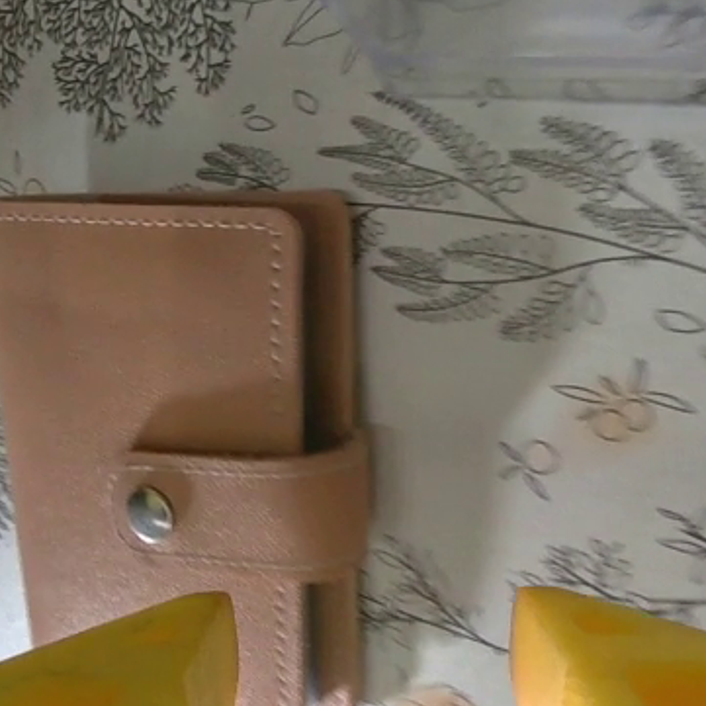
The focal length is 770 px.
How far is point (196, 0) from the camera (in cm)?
13.8
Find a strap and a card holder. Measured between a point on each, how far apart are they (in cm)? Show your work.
Strap: at (288, 517), depth ≈ 12.4 cm
Card holder: at (175, 331), depth ≈ 12.8 cm
Difference in the image plane ≈ 3.6 cm
Depth difference = 12.8 − 12.4 = 0.4 cm
Straight-line distance = √(difference in the image plane² + depth difference²) = √(3.6² + 0.4²) = 3.6 cm
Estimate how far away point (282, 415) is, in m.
0.124
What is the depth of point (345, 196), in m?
0.130
